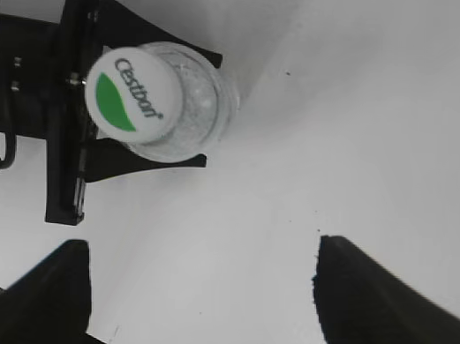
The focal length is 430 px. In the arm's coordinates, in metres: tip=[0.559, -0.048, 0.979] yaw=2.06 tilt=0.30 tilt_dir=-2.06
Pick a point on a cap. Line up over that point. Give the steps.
Cap: at (134, 93)
Where the gripper would land: (246, 166)
Gap right in the image ≈ -0.027 m
Gap up in the image ≈ 0.049 m
Image right, in the arm's axes = (cos(yaw), sin(yaw)) = (cos(2.06), sin(2.06)) = (-0.470, 0.883)
Image up, in the arm's axes = (-sin(yaw), cos(yaw)) = (-0.883, -0.470)
Move = gap right × image right + gap up × image up = -0.027 × (-0.470, 0.883) + 0.049 × (-0.883, -0.470) = (-0.031, -0.047) m
New position = tip + move = (0.559, -0.048) + (-0.031, -0.047) = (0.528, -0.095) m
Distance to move = √((-0.031)² + (-0.047)²) = 0.056 m
Lined up to begin with (within 0.02 m)? 0.056 ≥ 0.02, so no
